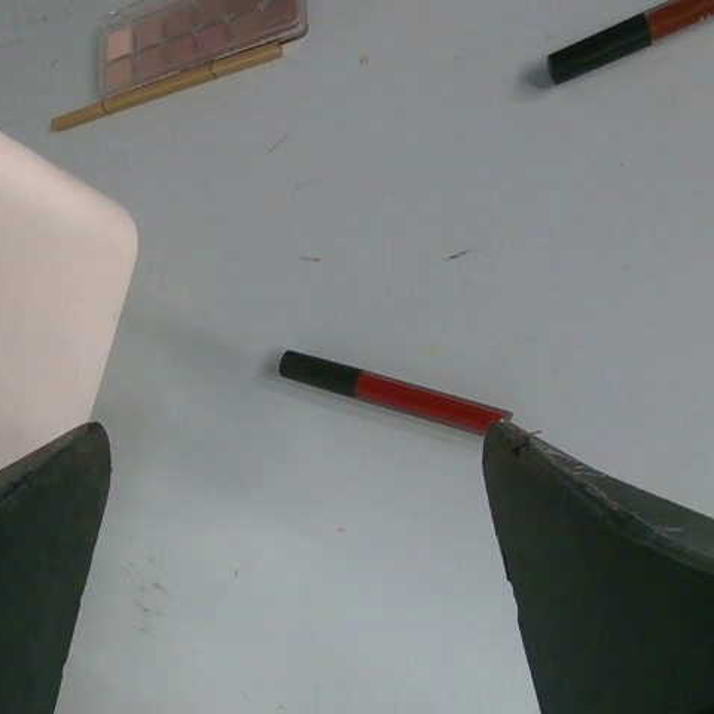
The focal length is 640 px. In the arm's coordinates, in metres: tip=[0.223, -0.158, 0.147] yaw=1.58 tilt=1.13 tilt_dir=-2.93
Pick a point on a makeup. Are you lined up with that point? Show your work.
Makeup: pixel (625, 37)
Going straight down, the gripper lands at: (424, 461)
Gap right in the picture ~ 0.095 m
Gap up in the picture ~ 0.167 m
Picture right, in the arm's axes = (cos(yaw), sin(yaw)) = (cos(1.58), sin(1.58)) = (-0.009, 1.000)
Picture up, in the arm's axes = (-sin(yaw), cos(yaw)) = (-1.000, -0.009)
Move = gap right * picture right + gap up * picture up = 0.095 * (-0.009, 1.000) + 0.167 * (-1.000, -0.009) = (-0.168, 0.093) m
Target = tip + move = (0.223, -0.158) + (-0.168, 0.093) = (0.055, -0.065) m
Length of the move = sqrt((-0.168)**2 + 0.093**2) = 0.192 m
Lined up (within 0.02 m)? 0.192 >= 0.02, so no
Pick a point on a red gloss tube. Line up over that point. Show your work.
Red gloss tube: pixel (310, 371)
Going straight down, the gripper lands at: (424, 461)
Gap right in the picture ~ -0.048 m
Gap up in the picture ~ 0.040 m
Picture right, in the arm's axes = (cos(yaw), sin(yaw)) = (cos(1.58), sin(1.58)) = (-0.009, 1.000)
Picture up, in the arm's axes = (-sin(yaw), cos(yaw)) = (-1.000, -0.009)
Move = gap right * picture right + gap up * picture up = -0.048 * (-0.009, 1.000) + 0.040 * (-1.000, -0.009) = (-0.040, -0.048) m
Target = tip + move = (0.223, -0.158) + (-0.040, -0.048) = (0.183, -0.206) m
Length of the move = sqrt((-0.040)**2 + (-0.048)**2) = 0.062 m
Lined up before the move (within 0.02 m)? 0.062 >= 0.02, so no
